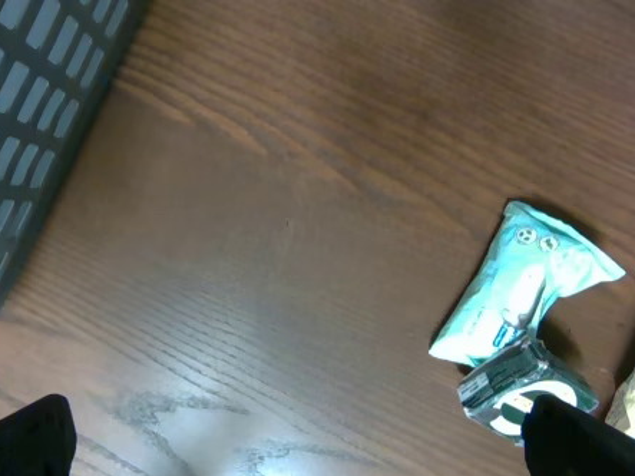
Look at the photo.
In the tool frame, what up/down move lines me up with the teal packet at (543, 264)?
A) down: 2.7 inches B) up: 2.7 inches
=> A
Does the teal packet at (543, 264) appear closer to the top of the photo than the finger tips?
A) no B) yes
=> B
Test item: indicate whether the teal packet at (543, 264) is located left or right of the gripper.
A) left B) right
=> B
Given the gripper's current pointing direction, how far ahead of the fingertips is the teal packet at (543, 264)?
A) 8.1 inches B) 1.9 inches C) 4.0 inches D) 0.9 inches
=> A
